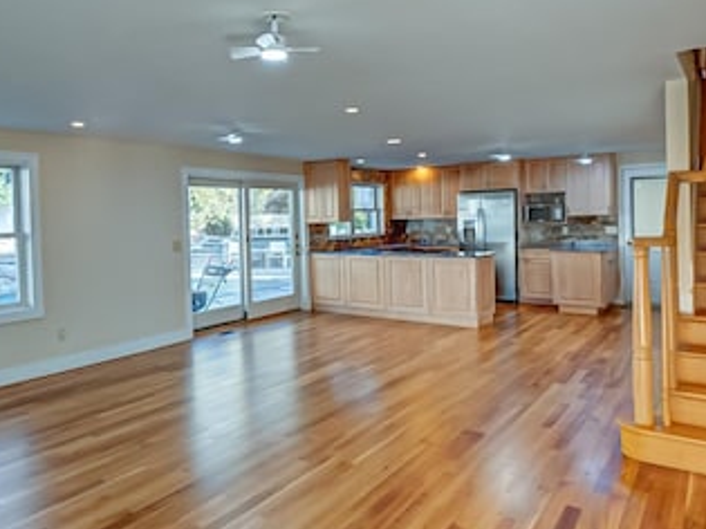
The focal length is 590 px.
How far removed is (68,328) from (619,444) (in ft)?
14.6

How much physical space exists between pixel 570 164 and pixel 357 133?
14.5ft

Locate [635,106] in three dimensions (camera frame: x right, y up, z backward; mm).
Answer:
(2200, 1318, -5242)

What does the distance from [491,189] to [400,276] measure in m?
2.44

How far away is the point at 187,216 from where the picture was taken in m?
6.65

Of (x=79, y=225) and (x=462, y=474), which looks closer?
(x=462, y=474)

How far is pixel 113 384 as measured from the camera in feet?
16.0

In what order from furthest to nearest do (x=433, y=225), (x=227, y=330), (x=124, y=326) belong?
(x=433, y=225)
(x=227, y=330)
(x=124, y=326)

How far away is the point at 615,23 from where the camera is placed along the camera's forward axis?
288 centimetres

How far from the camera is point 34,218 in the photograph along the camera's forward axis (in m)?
4.89

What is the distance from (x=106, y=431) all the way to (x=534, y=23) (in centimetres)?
347

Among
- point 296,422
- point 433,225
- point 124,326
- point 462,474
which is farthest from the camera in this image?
point 433,225

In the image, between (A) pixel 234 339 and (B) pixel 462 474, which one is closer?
(B) pixel 462 474

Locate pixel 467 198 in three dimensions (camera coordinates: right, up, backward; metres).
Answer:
(1.69, 1.10, -9.84)

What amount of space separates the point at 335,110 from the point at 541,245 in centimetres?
590

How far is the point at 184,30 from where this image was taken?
2418 mm

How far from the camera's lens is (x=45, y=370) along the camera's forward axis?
201 inches

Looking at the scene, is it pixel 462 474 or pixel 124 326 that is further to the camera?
pixel 124 326

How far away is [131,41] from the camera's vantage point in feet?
8.24

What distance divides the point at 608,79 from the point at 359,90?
1.58 m

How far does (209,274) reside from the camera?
742 cm

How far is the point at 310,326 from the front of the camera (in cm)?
771

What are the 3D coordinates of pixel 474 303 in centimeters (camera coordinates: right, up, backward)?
(137, -43, -776)
